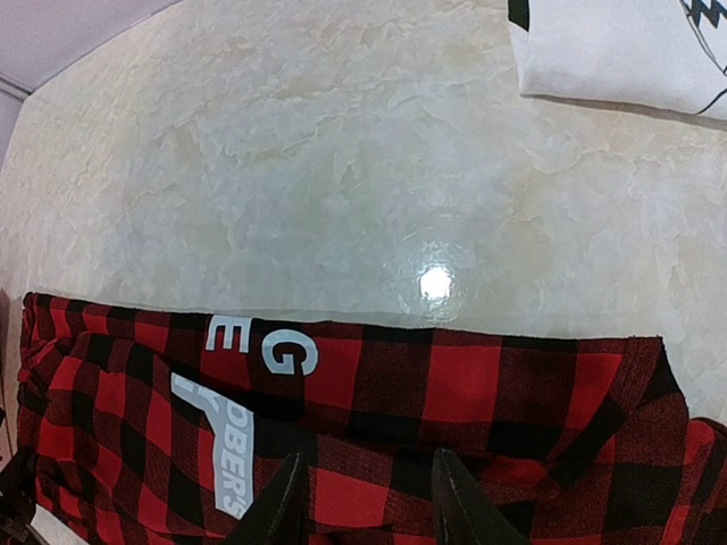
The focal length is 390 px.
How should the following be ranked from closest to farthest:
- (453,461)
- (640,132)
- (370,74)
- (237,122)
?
(453,461) < (640,132) < (370,74) < (237,122)

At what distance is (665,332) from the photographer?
0.539 ft

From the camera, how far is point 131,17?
38.2 centimetres

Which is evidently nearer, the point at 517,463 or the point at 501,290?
the point at 517,463

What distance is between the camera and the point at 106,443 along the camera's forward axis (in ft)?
0.806

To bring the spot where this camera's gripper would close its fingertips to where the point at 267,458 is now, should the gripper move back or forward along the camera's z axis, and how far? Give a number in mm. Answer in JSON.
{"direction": "forward", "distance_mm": 76}

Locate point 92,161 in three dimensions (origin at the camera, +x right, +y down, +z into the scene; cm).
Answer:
(-30.2, -12.1, 34.4)

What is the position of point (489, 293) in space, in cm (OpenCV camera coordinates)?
(6.6, 1.2, 20.0)

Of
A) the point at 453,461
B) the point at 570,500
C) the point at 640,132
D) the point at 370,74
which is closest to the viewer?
the point at 453,461

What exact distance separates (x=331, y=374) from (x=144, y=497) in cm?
17.8

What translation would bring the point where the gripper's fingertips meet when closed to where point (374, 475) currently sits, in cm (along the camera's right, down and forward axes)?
(0.3, 3.7, 6.2)

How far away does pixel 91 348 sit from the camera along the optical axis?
10.70 inches

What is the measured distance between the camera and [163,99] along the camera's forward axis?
316mm

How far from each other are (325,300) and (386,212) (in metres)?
0.063

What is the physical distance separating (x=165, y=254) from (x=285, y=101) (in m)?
0.150

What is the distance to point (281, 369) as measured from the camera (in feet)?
0.733

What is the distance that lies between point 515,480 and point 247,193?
0.241 m

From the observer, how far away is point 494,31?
0.220 metres

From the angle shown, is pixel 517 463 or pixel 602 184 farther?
pixel 602 184

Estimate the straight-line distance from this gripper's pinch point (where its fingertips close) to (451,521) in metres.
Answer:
0.029

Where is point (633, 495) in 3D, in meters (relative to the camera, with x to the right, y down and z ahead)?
(0.131, 0.110, 0.136)

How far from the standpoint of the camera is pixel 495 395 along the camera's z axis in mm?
174

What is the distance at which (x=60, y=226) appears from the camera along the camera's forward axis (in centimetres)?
34.9

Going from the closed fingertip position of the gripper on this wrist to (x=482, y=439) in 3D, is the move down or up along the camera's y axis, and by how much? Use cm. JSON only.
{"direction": "down", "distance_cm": 3.1}

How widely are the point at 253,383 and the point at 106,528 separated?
9.62 inches

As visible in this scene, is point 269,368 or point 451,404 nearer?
point 451,404

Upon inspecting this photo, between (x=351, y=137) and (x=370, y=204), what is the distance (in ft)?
0.162
